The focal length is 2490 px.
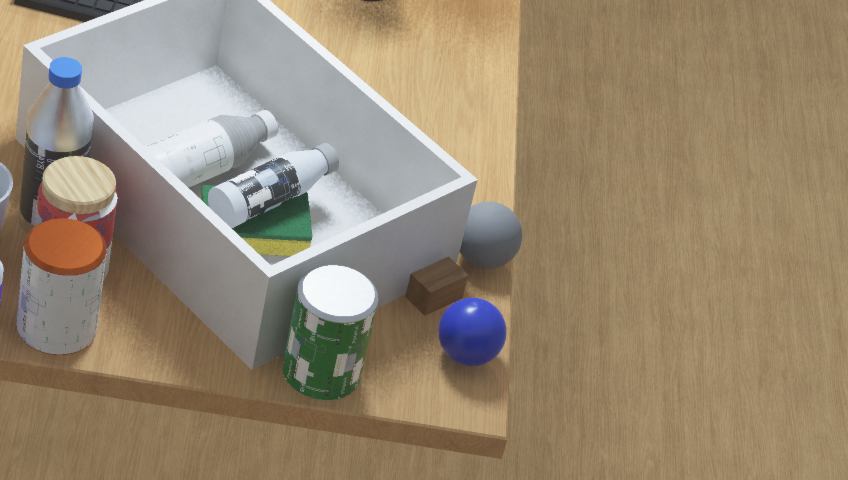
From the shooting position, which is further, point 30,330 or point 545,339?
point 545,339

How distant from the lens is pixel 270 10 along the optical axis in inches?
99.36

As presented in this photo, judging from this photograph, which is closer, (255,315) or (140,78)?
(255,315)

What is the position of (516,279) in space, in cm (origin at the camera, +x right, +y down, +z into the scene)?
(14.4, 6.1, 385.9)

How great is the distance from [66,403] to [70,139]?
1.25 metres

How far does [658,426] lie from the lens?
3.67 m

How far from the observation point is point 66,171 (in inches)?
90.39

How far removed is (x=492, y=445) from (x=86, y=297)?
1.312 feet

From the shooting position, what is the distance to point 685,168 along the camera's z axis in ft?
13.56

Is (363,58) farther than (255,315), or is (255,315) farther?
(363,58)

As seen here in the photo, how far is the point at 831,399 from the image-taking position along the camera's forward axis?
12.414 feet

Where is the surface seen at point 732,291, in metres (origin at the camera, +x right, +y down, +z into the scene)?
(0.487, 0.081, 3.927)

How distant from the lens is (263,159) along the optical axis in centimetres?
253.2

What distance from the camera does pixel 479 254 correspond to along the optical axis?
243.5 centimetres

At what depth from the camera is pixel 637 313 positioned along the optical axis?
12.631ft

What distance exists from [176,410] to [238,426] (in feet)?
0.30

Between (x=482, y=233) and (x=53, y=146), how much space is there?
16.77 inches

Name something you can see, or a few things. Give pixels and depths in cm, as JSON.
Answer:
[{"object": "bottle", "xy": [271, 184], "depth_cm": 240.1}]
